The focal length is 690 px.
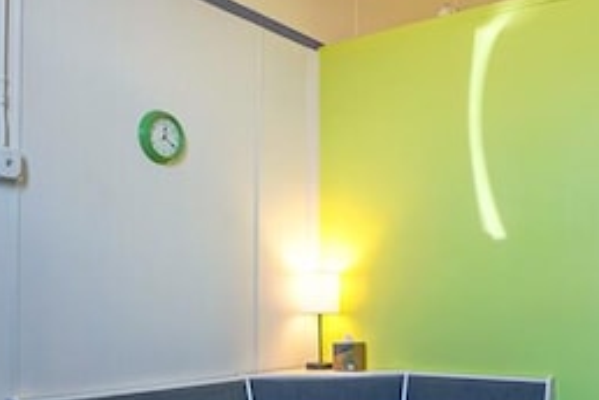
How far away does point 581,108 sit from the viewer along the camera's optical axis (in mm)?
3150

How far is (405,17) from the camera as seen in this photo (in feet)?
16.1

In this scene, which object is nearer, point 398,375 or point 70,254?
point 70,254

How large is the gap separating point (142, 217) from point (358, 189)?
1.30 m

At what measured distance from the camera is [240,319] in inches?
137

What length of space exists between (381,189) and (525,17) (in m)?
1.10

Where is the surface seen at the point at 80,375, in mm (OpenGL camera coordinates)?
(-888, -720, -2770)

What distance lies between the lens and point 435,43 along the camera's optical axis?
3688 millimetres

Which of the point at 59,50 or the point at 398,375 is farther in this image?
the point at 398,375

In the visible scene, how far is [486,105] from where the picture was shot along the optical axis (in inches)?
136

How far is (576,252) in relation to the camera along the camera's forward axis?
10.1ft

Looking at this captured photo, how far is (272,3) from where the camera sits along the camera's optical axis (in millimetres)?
3867

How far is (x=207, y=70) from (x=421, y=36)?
1.14m

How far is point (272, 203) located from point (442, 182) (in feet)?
2.98

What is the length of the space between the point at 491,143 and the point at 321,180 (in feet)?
3.44

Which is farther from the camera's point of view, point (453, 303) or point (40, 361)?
point (453, 303)

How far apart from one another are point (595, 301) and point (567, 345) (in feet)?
0.79

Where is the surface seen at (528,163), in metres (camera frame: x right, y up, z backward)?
(1.10, 0.16, -3.29)

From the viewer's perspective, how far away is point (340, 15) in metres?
4.34

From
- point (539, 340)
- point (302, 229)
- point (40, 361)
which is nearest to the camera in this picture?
point (40, 361)

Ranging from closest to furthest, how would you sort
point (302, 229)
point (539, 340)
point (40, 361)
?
point (40, 361)
point (539, 340)
point (302, 229)

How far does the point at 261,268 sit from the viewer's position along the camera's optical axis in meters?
3.64

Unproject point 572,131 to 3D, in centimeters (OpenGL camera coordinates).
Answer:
(126, 30, -317)
